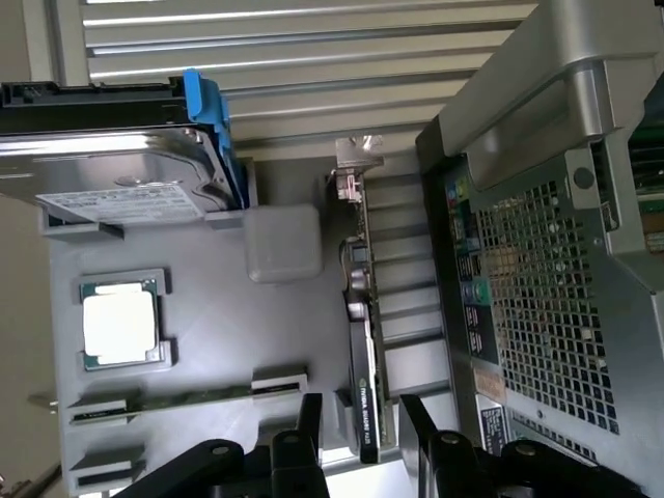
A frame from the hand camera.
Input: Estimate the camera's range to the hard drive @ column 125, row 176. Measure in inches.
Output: The hard drive @ column 125, row 176 sits about 6.7 inches away.
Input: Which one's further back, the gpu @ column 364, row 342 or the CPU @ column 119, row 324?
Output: The CPU is farther.
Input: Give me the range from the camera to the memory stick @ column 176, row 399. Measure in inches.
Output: About 10.2 inches.
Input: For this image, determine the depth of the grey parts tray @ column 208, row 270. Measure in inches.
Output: 11.0 inches, roughly.
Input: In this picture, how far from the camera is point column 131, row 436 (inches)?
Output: Point column 131, row 436 sits about 10.3 inches away.
